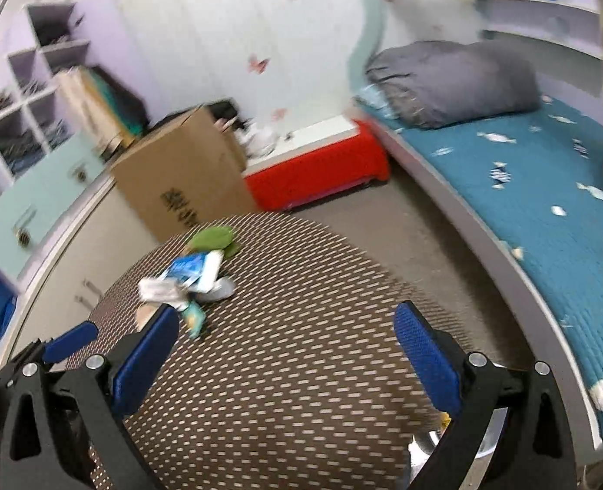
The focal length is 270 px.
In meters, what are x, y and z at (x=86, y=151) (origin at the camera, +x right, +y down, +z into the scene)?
(-0.988, -0.416, 0.880)

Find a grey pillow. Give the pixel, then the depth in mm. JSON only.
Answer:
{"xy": [455, 82], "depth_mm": 875}

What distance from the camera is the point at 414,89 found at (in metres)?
0.945

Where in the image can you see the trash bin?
(488, 440)

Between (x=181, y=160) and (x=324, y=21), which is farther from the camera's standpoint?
(x=324, y=21)

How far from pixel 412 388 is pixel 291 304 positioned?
6.30 inches

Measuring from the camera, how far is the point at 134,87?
3.839 feet

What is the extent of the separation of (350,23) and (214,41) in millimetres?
823

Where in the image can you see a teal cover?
(546, 205)

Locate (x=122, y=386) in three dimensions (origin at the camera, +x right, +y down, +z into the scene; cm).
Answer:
(-5.1, 4.3, 5.7)

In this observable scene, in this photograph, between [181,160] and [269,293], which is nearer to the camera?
[269,293]

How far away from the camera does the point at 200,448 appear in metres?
0.194

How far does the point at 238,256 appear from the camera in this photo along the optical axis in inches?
15.14

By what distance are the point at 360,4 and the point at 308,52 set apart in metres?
0.481

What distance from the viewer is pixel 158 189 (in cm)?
101.0

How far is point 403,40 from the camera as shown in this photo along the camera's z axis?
1.237m

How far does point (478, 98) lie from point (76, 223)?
173.5 cm

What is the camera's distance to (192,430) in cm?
21.1

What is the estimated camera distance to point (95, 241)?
2.636 ft

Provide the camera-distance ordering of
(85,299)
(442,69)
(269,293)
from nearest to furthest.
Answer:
(269,293) < (85,299) < (442,69)
